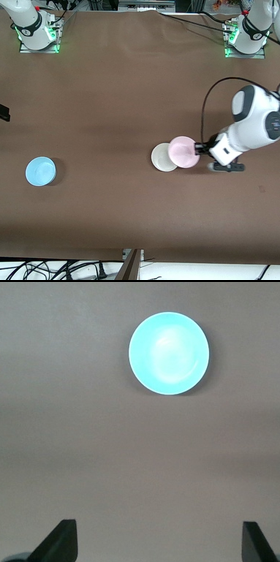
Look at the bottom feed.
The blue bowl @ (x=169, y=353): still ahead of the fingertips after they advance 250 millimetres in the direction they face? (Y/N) Y
